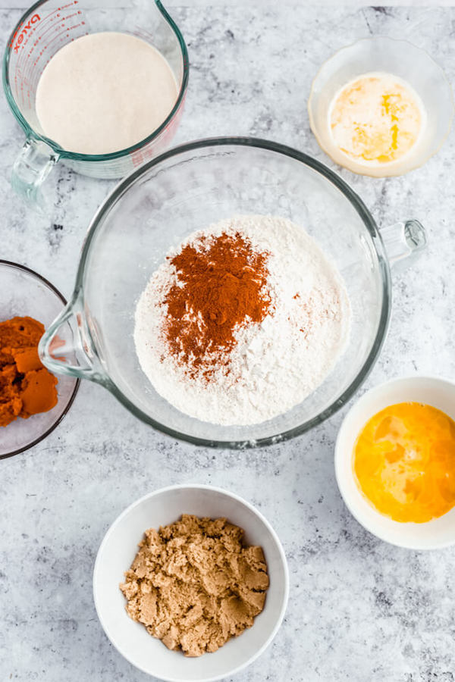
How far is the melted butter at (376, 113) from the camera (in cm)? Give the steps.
Opposite edges: (328, 119), (423, 119)
True size ~ 7.2 cm
Size in pixels = 423 - 328 = 95 px
Focal length ~ 1070 px
Distance = focal length * true size / size in pixels = 1070 * 7.2 / 95 = 81.1 cm
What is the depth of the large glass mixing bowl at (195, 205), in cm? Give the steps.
Opposite edges: (91, 222), (374, 364)
True size ~ 21.9 cm
Size in pixels = sqrt((374 - 91)**2 + (364 - 222)**2) = 317 px
Distance = focal length * true size / size in pixels = 1070 * 21.9 / 317 = 73.9 cm
